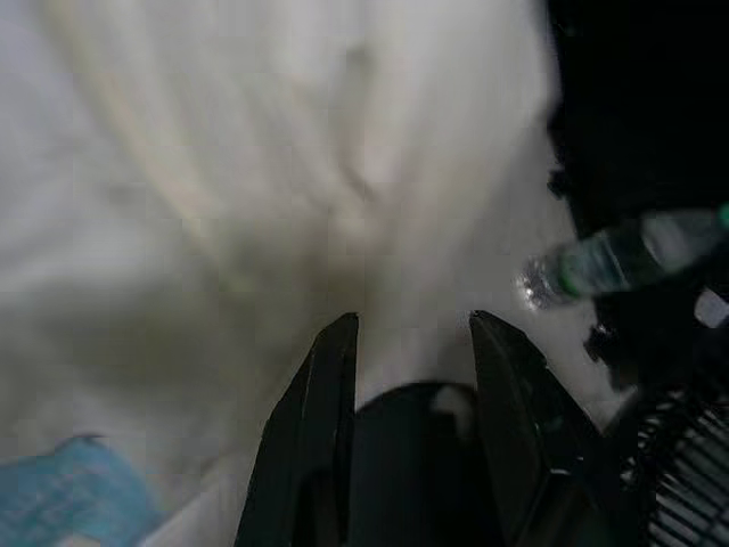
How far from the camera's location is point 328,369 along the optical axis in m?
0.084

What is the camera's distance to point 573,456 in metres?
0.073

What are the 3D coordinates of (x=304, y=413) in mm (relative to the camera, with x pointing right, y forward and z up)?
(-10, 77, -24)

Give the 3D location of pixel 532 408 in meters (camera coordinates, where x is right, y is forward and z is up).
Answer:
(0.027, 0.074, -0.023)

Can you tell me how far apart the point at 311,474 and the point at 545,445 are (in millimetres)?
36

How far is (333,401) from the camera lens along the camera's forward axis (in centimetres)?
7.8

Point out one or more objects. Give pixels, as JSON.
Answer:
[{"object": "water bottle", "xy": [621, 260]}]

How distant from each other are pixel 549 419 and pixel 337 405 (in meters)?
0.035

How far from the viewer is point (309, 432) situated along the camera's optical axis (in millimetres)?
73

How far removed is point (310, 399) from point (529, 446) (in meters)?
0.036

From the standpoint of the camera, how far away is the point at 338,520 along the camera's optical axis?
7.2 cm

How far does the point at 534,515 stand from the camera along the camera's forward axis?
69 millimetres

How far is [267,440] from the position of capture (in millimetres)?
75

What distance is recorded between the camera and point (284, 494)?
2.60 inches

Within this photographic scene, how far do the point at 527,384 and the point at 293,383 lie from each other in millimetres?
41
